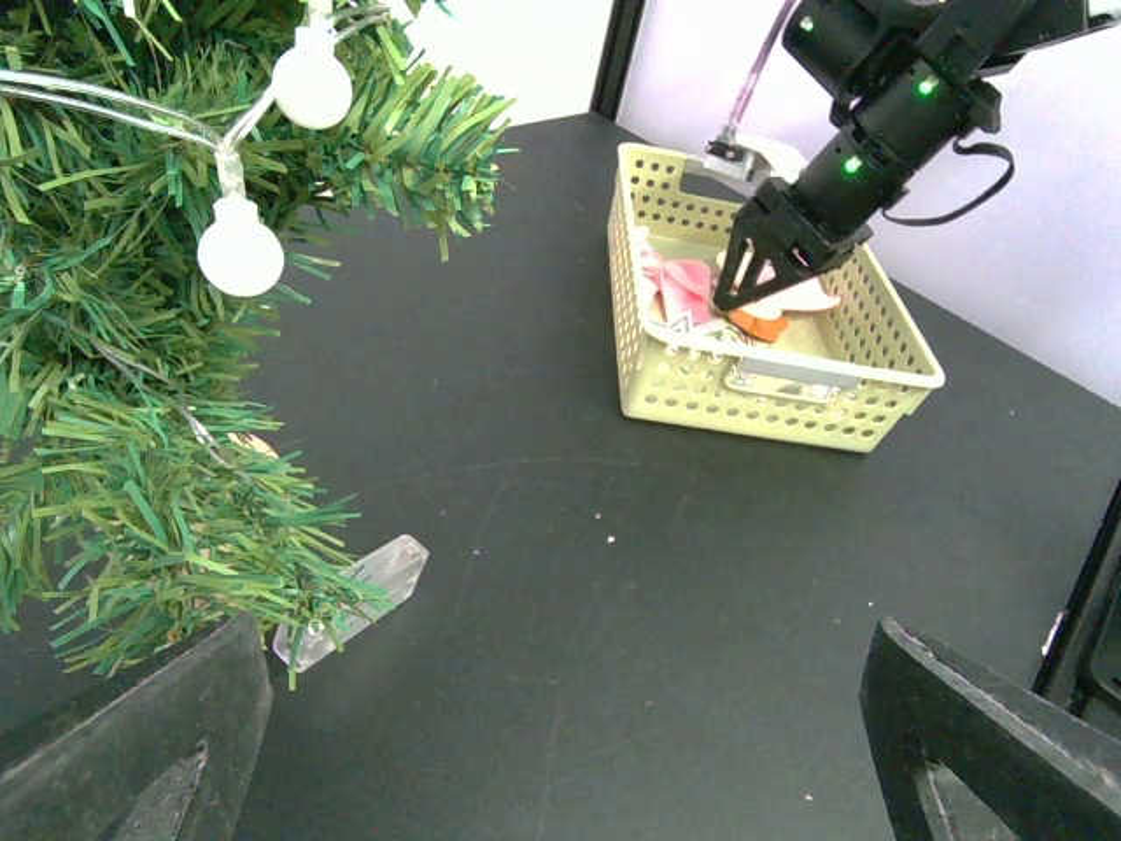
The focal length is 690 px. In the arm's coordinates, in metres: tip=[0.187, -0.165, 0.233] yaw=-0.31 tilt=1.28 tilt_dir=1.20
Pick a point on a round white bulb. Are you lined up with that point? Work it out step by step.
Round white bulb: at (239, 249)
Where the gripper would land if lowered vertically: below the picture
Error right in the picture ≈ -0.068 m
Error up in the picture ≈ 0.073 m
Picture right, in the arm's axes = (cos(yaw), sin(yaw)) = (cos(-0.31), sin(-0.31)) = (0.952, -0.305)
Picture up, in the arm's axes = (-sin(yaw), cos(yaw)) = (0.305, 0.952)
Move = error right × picture right + error up × picture up = -0.068 × (0.952, -0.305) + 0.073 × (0.305, 0.952) = (-0.042, 0.090) m
Target = tip + move = (0.187, -0.165) + (-0.042, 0.090) = (0.145, -0.075) m
Length of the move = √((-0.042)² + 0.090²) = 0.099 m
Lined up (within 0.02 m)? 0.099 ≥ 0.02, so no
